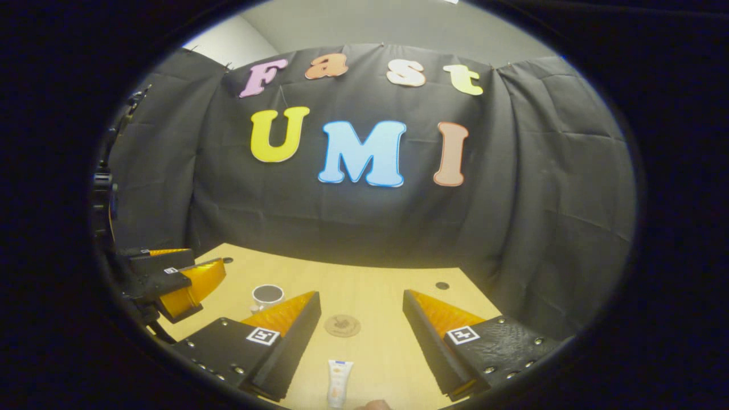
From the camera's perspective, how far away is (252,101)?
2.166 feet

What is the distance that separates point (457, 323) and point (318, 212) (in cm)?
72.2

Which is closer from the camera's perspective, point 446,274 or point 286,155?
point 446,274

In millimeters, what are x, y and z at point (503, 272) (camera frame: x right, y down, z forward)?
(618, 314, 601)

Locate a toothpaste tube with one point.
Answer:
(339, 382)

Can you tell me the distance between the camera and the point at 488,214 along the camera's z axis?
67.2 centimetres

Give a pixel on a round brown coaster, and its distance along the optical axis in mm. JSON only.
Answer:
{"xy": [342, 326], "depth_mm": 347}

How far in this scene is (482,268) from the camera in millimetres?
715

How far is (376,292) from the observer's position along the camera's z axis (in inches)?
19.94

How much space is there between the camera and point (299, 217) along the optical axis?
29.95 inches

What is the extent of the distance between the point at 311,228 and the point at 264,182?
32.3 cm

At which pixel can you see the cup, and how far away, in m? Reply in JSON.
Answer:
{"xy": [268, 296], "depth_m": 0.329}

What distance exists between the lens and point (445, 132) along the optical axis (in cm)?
63.9

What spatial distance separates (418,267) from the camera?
752 millimetres

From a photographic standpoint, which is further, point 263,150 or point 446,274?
point 263,150

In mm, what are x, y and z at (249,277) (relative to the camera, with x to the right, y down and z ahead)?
(-388, 254, 488)

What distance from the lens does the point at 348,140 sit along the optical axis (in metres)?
0.69

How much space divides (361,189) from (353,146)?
0.665 ft

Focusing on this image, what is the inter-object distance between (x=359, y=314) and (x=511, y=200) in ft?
2.62
